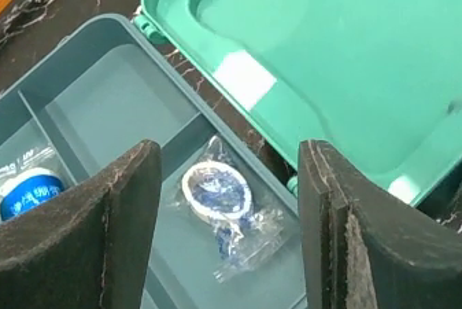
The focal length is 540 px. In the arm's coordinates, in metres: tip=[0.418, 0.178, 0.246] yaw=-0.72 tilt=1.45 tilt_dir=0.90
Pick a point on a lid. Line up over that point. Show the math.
Lid: pixel (346, 7)
Spot straight below the gripper: (348, 299)
Gap right in the picture ~ 0.028 m
Gap up in the picture ~ 0.143 m
Picture right, in the arm's axes = (cos(yaw), sin(yaw)) = (cos(-0.72), sin(-0.72)) = (0.752, -0.659)
Picture up, in the arm's axes = (-sin(yaw), cos(yaw)) = (0.659, 0.752)
Move = gap right * picture right + gap up * picture up = 0.028 * (0.752, -0.659) + 0.143 * (0.659, 0.752) = (0.115, 0.089) m
Goal = tip + move = (0.418, 0.178) + (0.115, 0.089) = (0.533, 0.267) m
Distance to move = sqrt(0.115**2 + 0.089**2) = 0.145 m
Lined up to begin with (within 0.02 m)? 0.145 >= 0.02, so no
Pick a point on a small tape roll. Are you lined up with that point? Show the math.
Small tape roll: pixel (206, 170)
Spot straight below the gripper: (348, 299)
Gap right in the picture ~ -0.050 m
Gap up in the picture ~ 0.044 m
Picture right, in the arm's axes = (cos(yaw), sin(yaw)) = (cos(-0.72), sin(-0.72)) = (0.752, -0.659)
Picture up, in the arm's axes = (-sin(yaw), cos(yaw)) = (0.659, 0.752)
Move = gap right * picture right + gap up * picture up = -0.050 * (0.752, -0.659) + 0.044 * (0.659, 0.752) = (-0.009, 0.066) m
Goal = tip + move = (0.418, 0.178) + (-0.009, 0.066) = (0.409, 0.244) m
Distance to move = sqrt((-0.009)**2 + 0.066**2) = 0.067 m
Lined up (within 0.02 m)? 0.067 >= 0.02, so no
